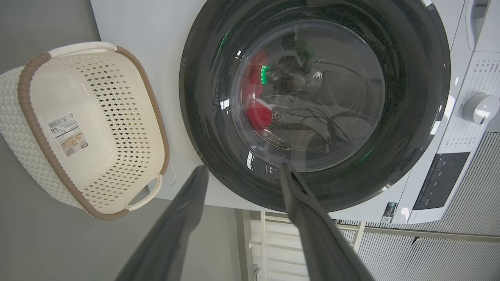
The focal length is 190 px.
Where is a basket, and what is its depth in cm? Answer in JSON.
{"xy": [82, 129], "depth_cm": 38.9}
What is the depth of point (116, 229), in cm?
48.1
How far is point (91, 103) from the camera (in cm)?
40.5
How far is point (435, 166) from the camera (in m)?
0.374
